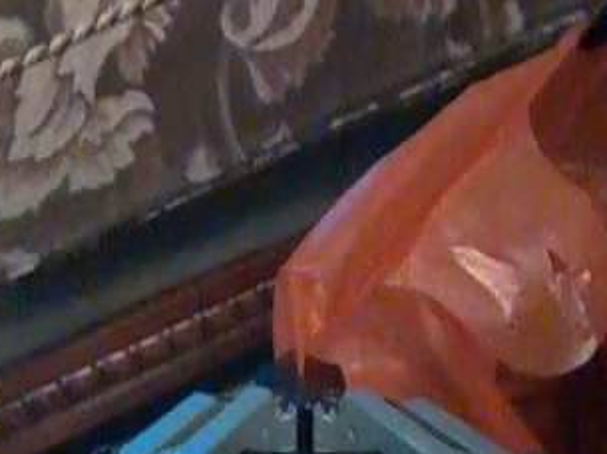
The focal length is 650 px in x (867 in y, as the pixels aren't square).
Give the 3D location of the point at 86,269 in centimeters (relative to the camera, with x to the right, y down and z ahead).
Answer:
(-24.6, 3.6, 72.6)

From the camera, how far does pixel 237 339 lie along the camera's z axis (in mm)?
804

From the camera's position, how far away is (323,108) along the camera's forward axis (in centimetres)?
70.1

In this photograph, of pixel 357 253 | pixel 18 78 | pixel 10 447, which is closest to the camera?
pixel 357 253

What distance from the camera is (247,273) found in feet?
2.626

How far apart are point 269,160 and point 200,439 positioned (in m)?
0.559

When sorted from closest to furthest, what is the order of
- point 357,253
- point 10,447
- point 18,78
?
point 357,253 < point 18,78 < point 10,447

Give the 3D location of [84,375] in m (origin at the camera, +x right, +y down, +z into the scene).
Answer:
(-0.249, 0.126, 0.735)

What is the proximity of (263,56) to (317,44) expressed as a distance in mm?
61

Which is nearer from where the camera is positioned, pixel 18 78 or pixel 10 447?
pixel 18 78

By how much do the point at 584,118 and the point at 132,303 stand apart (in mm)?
576

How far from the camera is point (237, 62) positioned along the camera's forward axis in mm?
663

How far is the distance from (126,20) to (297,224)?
29.6cm

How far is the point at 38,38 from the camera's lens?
59.8cm

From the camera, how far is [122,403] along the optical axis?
2.489 ft

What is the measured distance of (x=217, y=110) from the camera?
659 mm

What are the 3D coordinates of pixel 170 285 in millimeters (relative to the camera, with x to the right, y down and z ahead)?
(-159, 52, 772)

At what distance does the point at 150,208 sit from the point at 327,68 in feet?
0.717

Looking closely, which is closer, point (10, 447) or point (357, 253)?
point (357, 253)

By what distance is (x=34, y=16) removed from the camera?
1.987ft

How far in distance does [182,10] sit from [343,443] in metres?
0.532

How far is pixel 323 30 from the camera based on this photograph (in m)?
0.692
